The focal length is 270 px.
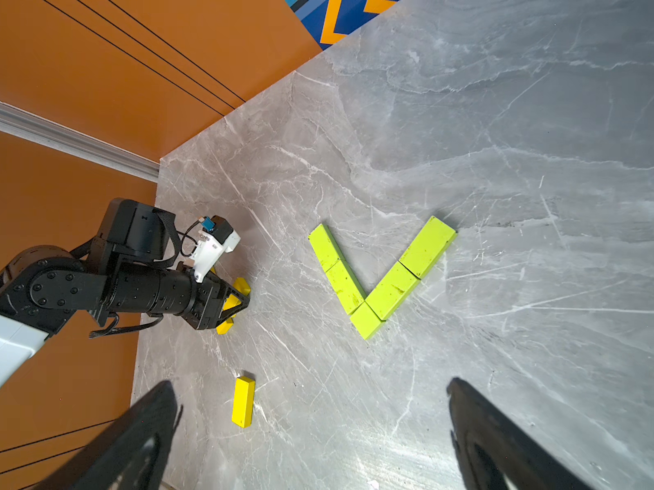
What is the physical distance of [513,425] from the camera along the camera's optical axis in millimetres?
75

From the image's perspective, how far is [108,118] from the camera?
23.91 inches

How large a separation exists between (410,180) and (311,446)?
345 mm

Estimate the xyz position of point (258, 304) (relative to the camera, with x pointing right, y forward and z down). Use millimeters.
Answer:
(-118, 462, 93)

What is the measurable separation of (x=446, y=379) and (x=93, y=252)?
417 mm

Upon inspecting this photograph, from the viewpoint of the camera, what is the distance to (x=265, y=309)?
45.1 cm

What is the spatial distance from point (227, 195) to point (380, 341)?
1.356ft

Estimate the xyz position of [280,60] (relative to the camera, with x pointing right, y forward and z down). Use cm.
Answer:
(-8.9, 50.5, -32.4)

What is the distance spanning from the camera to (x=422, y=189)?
336 millimetres

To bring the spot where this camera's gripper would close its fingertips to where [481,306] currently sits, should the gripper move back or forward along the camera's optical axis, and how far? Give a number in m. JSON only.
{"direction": "forward", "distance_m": 0.187}

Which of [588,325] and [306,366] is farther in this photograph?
[306,366]

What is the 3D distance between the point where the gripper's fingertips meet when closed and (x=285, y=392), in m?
0.346

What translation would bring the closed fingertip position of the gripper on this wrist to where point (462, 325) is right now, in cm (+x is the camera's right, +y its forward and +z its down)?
(14.2, 19.4, 2.8)

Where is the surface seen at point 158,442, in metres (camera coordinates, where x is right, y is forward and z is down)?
(-0.052, 0.084, 0.057)

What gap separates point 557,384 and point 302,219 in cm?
33.8

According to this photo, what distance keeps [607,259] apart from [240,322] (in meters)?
0.466

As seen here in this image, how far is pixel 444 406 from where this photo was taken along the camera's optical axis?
28.9cm

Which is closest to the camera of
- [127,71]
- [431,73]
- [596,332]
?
[596,332]

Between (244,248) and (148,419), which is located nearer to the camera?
(148,419)

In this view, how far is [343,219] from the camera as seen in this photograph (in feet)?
1.290

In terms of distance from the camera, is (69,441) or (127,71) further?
(69,441)

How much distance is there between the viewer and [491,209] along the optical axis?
292mm

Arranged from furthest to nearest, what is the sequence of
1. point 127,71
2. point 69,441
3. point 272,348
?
point 69,441, point 127,71, point 272,348

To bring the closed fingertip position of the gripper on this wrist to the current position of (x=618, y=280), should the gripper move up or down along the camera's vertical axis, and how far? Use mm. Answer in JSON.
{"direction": "up", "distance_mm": 23}

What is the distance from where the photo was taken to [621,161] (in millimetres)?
245

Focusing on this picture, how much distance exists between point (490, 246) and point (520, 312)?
0.206 feet

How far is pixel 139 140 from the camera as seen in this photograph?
2.273 ft
